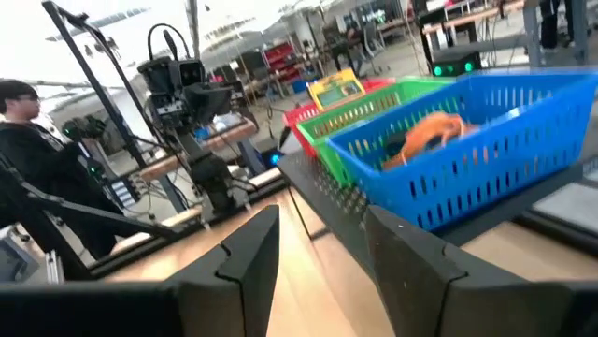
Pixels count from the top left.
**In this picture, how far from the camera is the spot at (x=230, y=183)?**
77.3 cm.

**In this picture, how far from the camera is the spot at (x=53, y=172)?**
174.9 cm.

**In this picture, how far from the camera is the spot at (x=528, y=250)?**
34.0 cm.

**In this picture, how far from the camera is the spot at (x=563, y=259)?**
31.4 cm.

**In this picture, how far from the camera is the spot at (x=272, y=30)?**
441.2 cm.

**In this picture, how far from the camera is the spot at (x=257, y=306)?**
7.0 cm.

